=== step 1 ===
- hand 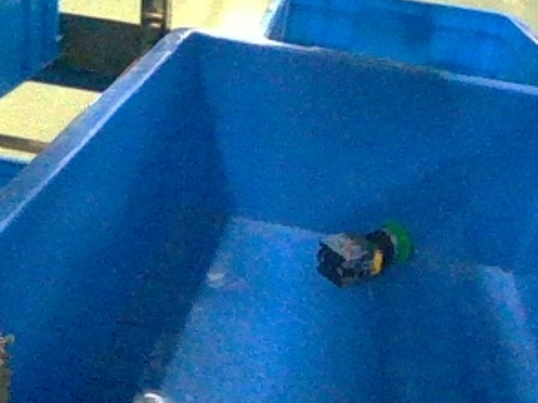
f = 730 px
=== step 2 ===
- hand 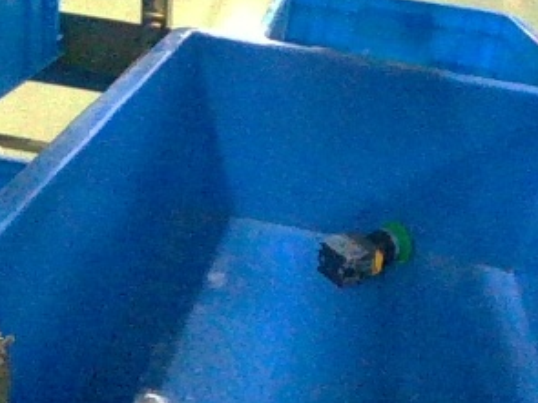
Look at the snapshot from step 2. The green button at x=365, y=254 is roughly 0.040 metres across.
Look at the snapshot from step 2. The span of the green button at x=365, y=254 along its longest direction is 0.087 metres.
